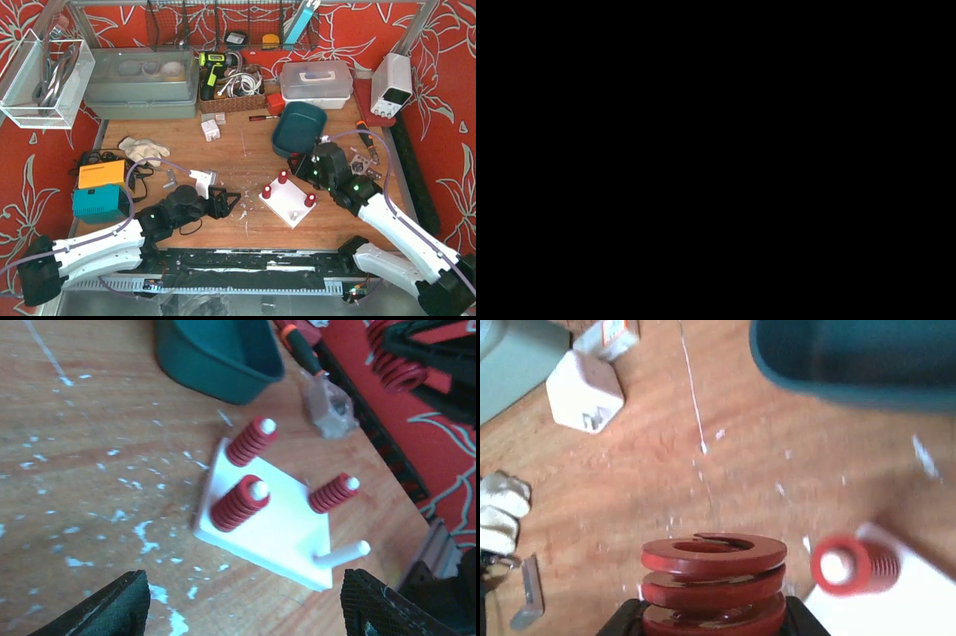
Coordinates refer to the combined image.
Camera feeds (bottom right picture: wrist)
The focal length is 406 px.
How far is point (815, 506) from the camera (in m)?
0.274
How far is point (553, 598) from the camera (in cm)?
44.8
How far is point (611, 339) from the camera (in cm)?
43.6
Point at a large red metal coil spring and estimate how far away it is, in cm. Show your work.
Location: (714, 589)
Edges: (645, 631), (779, 631)
Span in the image = 779 - 645 = 134 px
True span ≈ 2.7 cm
Distance from the camera = focal length × true span / span in the image = 406 × 2.7 / 134 = 8.2 cm
